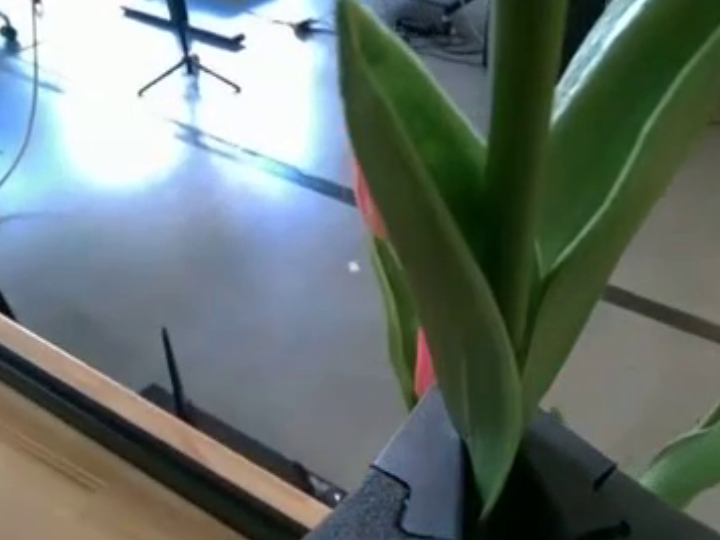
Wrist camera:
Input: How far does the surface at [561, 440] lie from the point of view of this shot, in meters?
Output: 0.080 meters.
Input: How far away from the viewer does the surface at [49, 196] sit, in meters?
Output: 2.281 meters.
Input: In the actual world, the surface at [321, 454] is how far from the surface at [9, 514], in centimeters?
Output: 109.1 centimeters.
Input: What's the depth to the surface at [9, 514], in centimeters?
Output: 44.3 centimeters.
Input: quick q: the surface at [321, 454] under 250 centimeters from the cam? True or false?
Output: True.
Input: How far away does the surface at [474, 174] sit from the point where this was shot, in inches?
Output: 3.0 inches.
